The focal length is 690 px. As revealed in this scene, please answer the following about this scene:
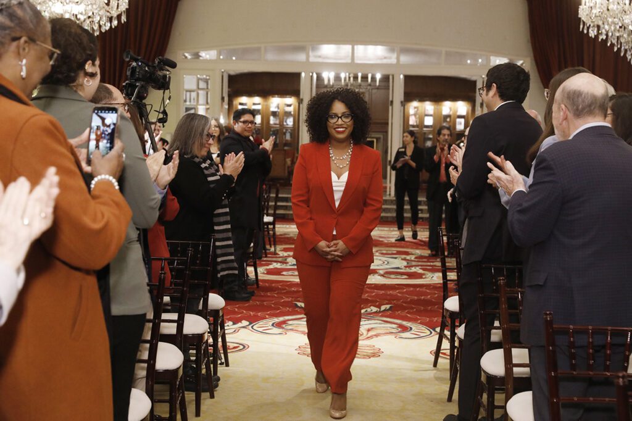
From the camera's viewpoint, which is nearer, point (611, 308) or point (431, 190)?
point (611, 308)

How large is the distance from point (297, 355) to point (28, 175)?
3.75 m

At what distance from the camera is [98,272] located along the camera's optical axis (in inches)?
75.4

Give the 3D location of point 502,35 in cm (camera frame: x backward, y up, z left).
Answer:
(-1357, 345, -367)

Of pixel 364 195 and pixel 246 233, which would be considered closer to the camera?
pixel 364 195

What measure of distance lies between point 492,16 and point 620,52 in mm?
2475

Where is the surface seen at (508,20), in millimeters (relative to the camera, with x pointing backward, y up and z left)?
(-13555, 3752, -3789)

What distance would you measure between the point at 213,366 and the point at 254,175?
2702 mm

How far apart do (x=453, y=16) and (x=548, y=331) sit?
488 inches

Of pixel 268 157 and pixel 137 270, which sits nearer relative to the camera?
pixel 137 270

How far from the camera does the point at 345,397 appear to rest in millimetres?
3916

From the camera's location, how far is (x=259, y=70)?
14.0m

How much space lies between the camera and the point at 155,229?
350 cm

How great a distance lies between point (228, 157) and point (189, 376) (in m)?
1.52

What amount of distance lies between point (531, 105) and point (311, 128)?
34.1 feet

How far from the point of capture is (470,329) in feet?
11.6

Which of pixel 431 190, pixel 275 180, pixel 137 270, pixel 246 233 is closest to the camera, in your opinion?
pixel 137 270

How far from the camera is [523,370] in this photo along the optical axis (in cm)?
299

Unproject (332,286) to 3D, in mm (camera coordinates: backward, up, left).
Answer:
(-3955, -435, -98)

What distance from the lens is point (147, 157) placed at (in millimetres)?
3045

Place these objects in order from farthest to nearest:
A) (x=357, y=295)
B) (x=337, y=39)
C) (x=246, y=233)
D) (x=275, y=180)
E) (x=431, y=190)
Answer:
(x=275, y=180) > (x=337, y=39) > (x=431, y=190) > (x=246, y=233) > (x=357, y=295)

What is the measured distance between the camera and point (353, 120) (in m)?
4.12

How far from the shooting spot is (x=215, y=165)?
191 inches
